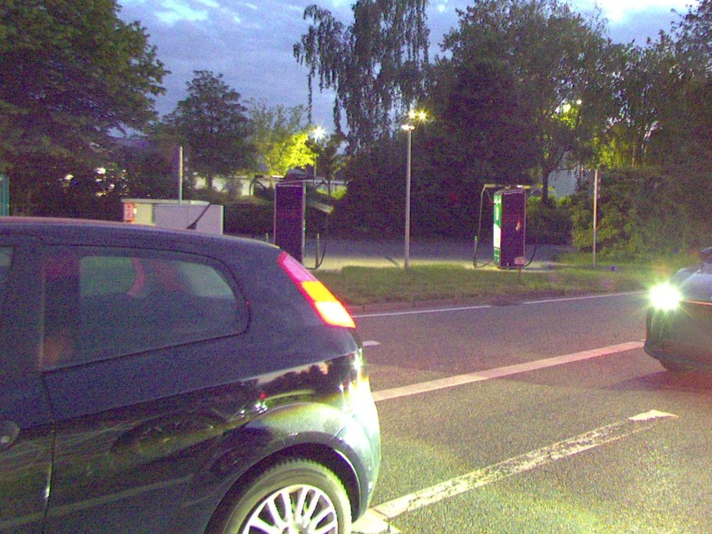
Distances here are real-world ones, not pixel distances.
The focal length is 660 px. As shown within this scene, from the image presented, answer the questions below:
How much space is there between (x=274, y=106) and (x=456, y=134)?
43.1 m

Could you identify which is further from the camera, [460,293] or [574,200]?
[574,200]

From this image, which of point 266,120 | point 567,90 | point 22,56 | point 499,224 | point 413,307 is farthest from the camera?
point 266,120

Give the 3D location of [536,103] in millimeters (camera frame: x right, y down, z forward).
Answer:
(10718, -9285, 37504)

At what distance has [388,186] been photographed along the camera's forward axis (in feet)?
115

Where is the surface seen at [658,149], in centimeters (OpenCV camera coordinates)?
(2668, -987, 5495)

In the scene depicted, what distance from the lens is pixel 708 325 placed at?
5569 millimetres

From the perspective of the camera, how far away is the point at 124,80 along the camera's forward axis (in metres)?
21.2

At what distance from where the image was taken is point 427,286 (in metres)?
13.4

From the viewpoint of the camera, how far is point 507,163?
36963mm

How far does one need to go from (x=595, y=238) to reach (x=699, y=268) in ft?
55.5

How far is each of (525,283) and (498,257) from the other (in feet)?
13.4

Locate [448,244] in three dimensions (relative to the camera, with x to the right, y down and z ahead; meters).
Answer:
(4.76, -1.09, 33.22)

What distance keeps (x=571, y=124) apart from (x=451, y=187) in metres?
11.4

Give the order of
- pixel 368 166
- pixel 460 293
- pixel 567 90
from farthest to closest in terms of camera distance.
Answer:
pixel 567 90 → pixel 368 166 → pixel 460 293

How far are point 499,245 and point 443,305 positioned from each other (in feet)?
24.2

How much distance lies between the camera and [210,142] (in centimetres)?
4585

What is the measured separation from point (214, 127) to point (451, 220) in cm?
2094

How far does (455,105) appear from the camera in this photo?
36877 mm

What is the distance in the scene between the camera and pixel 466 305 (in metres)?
11.6

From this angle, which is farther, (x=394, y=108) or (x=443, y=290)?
(x=394, y=108)

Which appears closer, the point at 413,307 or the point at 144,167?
the point at 413,307

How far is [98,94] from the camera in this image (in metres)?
21.4
